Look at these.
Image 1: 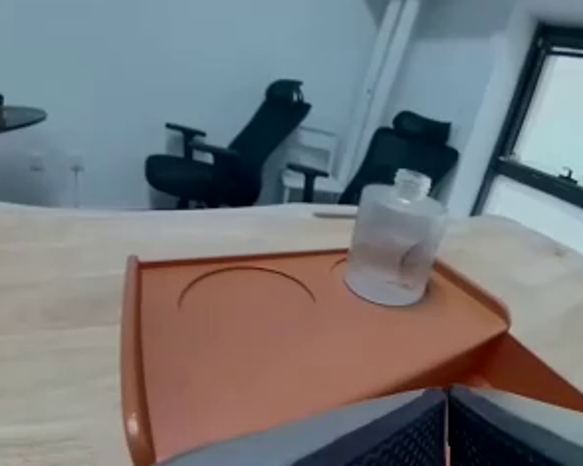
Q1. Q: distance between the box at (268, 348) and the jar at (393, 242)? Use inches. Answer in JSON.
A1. {"value_in": 4}

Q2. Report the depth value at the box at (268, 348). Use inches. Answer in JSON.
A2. {"value_in": 6}

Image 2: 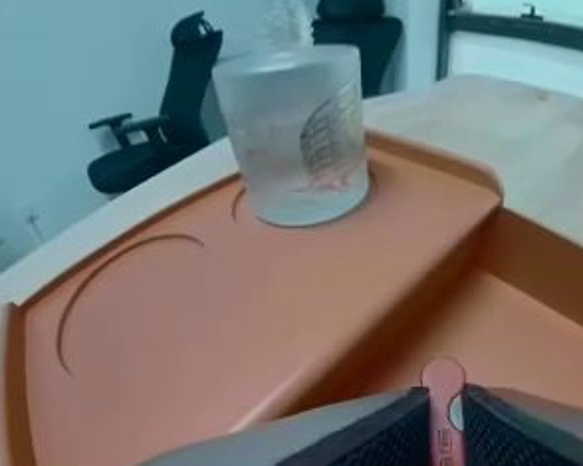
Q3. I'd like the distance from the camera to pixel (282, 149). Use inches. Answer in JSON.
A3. {"value_in": 5}

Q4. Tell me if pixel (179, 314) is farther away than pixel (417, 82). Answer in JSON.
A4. {"value": false}

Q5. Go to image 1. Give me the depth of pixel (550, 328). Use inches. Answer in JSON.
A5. {"value_in": 11}

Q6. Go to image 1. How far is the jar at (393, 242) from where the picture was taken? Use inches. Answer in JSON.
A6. {"value_in": 7}

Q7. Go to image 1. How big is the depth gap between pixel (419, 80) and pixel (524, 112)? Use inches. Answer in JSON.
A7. {"value_in": 16}

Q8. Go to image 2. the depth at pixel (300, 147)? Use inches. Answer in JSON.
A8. {"value_in": 5}

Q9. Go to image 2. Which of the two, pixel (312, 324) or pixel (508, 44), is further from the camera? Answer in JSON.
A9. {"value": "pixel (508, 44)"}

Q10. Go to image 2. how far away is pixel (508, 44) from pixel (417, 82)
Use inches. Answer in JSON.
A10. {"value_in": 19}

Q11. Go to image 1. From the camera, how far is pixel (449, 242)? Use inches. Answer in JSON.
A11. {"value_in": 20}

